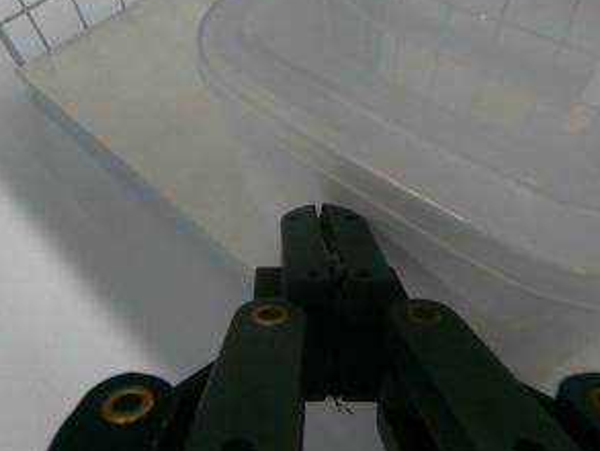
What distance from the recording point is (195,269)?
16.5cm

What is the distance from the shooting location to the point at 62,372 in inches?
5.78

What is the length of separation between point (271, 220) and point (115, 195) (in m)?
0.077

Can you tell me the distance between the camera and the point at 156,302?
0.521 feet

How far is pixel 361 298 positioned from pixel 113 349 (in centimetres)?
10.8

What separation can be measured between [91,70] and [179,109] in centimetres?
6.1

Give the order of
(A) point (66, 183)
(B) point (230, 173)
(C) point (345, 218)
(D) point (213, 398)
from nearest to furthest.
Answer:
(D) point (213, 398) < (C) point (345, 218) < (B) point (230, 173) < (A) point (66, 183)

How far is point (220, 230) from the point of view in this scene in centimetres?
15.4

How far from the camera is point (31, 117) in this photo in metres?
0.219

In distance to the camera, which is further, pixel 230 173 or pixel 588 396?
pixel 230 173

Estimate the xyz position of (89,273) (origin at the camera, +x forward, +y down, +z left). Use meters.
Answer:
(0.167, 0.018, 0.081)

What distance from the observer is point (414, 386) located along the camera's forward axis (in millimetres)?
62

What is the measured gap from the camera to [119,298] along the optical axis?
0.160 meters

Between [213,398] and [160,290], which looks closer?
[213,398]

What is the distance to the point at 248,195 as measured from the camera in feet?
0.534

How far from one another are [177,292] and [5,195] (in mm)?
99

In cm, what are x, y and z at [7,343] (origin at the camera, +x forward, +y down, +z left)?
(15.4, 4.2, 10.4)

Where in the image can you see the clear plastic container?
(502, 126)
